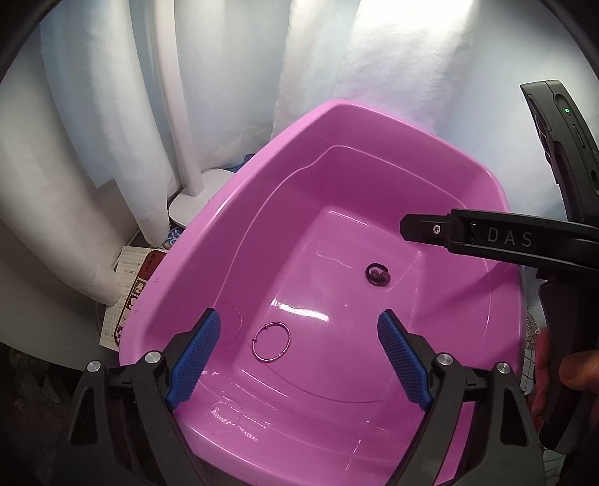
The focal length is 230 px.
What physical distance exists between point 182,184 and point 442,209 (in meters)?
0.422

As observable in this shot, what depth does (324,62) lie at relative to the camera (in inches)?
9.40

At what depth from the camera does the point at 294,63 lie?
0.229 meters

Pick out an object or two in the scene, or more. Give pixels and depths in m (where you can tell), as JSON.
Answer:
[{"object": "basin", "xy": [240, 209], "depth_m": 0.157}, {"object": "wire hoop", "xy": [271, 341]}, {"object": "small knotted ring", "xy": [378, 274]}]

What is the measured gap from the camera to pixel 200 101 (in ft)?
0.808

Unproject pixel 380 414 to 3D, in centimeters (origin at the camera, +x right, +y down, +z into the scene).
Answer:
(10.4, 20.9, 22.4)

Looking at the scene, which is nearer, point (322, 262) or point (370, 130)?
point (370, 130)

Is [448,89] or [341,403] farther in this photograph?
[341,403]

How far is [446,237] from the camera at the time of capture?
0.110 meters

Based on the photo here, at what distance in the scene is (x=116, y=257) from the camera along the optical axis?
0.301 meters

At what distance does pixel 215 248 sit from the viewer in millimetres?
145

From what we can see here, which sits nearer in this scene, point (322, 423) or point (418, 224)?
point (418, 224)

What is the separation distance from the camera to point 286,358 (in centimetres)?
26.1

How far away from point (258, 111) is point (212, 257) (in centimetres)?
32.7

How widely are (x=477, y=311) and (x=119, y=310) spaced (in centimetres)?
46.2

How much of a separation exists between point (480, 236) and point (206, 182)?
0.403 meters

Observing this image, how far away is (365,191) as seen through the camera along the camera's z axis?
334 mm

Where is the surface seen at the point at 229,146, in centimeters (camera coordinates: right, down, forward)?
(-12.6, -18.7, 36.8)
